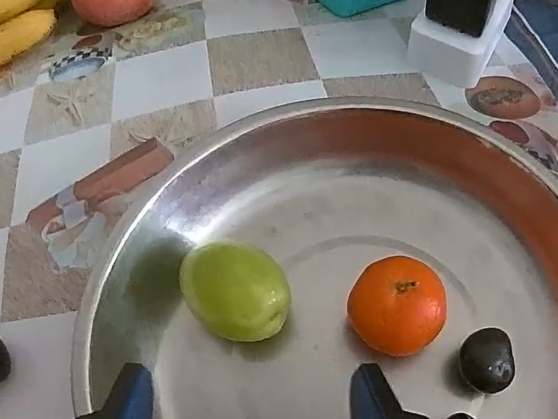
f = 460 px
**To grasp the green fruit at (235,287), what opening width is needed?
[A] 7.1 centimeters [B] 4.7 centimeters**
B

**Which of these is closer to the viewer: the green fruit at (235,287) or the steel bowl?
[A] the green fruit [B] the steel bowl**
A

